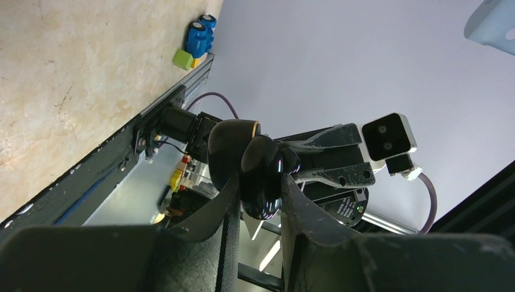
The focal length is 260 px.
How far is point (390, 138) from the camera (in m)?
0.263
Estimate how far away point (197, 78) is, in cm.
69.1
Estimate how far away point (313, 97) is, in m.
0.768
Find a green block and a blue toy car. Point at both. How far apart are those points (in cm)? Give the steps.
Green block: pixel (183, 58), depth: about 46.6 cm
Blue toy car: pixel (199, 41), depth: about 46.7 cm
Offset in the image plane: about 4.2 cm
Depth offset = 46.7 - 46.6 = 0.1 cm
Distance = sqrt(offset in the image plane^2 + depth offset^2) = sqrt(4.2^2 + 0.1^2) = 4.2 cm
